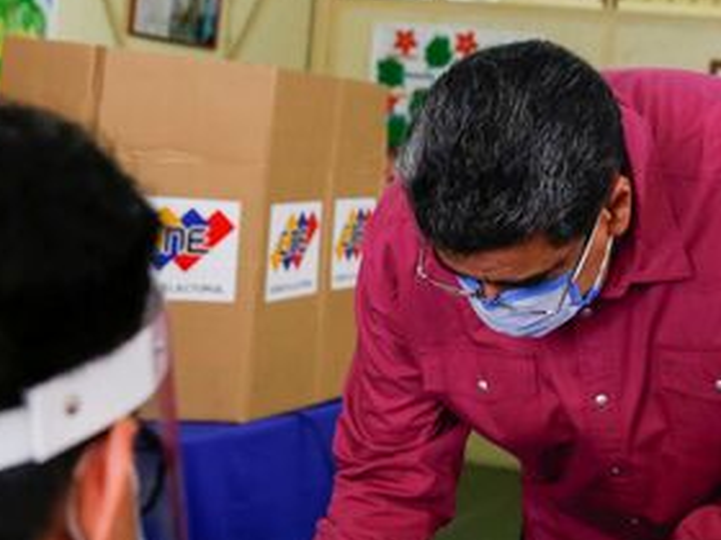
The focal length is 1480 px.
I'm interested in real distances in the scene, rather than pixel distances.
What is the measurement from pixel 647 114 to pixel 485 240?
39 cm

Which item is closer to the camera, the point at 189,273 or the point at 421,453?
the point at 421,453

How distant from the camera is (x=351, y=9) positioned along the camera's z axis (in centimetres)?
700

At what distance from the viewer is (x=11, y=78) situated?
2.39 metres

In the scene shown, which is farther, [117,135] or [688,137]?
[117,135]

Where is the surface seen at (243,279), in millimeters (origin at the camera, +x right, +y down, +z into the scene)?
(-187, 15, 2409)

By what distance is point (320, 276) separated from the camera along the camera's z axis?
2.65 m

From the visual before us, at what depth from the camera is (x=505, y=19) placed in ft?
21.9

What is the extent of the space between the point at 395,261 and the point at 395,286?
3 cm

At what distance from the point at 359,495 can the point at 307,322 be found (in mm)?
972

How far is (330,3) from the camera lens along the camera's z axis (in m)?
7.02

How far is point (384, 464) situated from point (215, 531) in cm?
79

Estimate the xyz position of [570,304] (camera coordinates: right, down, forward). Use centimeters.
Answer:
(22, 4, 153)

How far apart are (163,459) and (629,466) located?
0.94 metres

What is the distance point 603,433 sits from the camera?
5.34 ft

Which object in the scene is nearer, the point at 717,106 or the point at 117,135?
the point at 717,106

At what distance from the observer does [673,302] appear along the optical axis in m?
1.57

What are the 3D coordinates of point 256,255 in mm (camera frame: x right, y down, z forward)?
(-166, -22, 2397)

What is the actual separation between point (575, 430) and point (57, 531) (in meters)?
1.03

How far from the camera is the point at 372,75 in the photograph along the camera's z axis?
6962mm

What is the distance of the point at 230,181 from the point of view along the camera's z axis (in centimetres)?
234
